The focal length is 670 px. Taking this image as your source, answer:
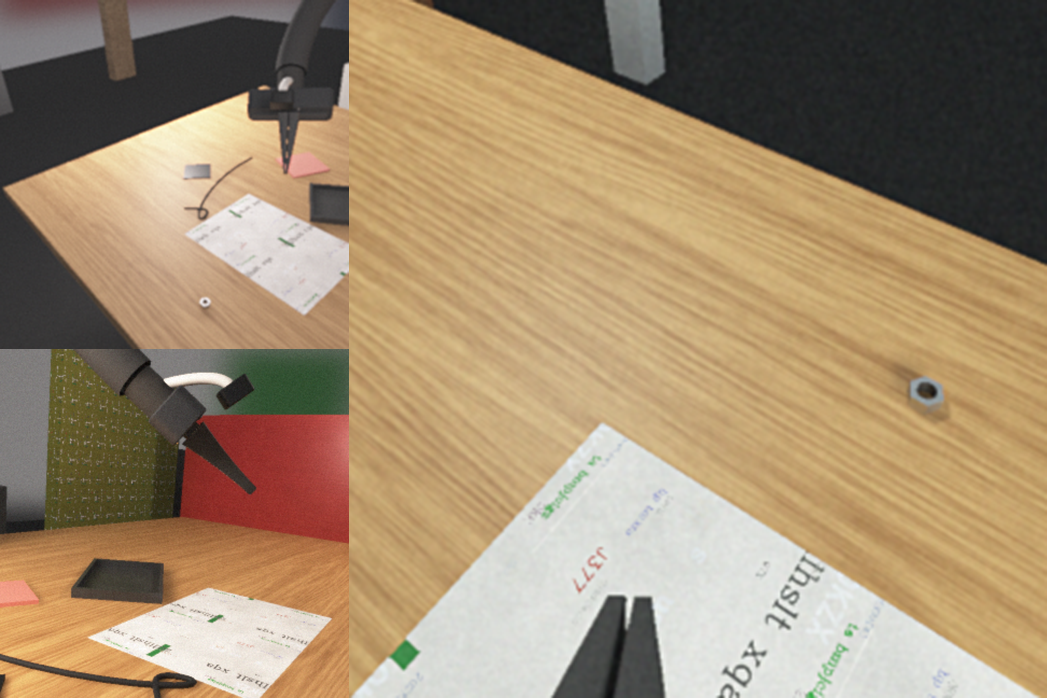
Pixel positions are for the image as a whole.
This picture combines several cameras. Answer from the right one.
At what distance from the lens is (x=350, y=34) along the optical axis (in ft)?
1.96

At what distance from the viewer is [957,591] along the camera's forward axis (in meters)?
0.28

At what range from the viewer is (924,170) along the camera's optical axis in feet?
4.90

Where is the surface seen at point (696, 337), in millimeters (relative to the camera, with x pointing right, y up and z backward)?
(0, 7, -373)

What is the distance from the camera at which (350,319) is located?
1.282ft

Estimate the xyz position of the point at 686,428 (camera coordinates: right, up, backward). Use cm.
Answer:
(-0.5, -4.0, -33.7)

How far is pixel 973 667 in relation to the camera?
26.5 cm

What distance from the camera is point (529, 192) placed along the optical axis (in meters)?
0.46

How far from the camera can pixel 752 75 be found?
1759 mm

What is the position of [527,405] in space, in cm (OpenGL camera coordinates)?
(-8.8, -2.9, -34.9)

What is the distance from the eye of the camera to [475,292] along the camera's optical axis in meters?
0.40

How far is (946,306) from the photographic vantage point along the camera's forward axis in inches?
14.95
